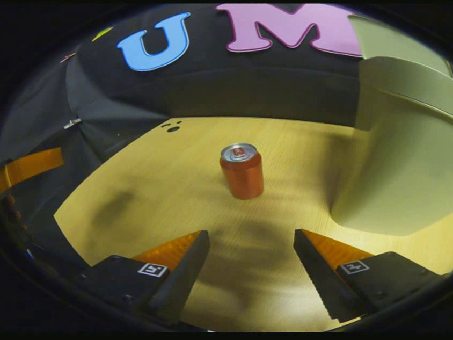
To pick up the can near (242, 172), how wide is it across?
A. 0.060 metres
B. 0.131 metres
A.

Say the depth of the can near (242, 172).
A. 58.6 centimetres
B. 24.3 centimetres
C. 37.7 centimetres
B.

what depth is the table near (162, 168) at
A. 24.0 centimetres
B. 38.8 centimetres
B.

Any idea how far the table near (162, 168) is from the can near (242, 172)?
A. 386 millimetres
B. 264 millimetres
B.

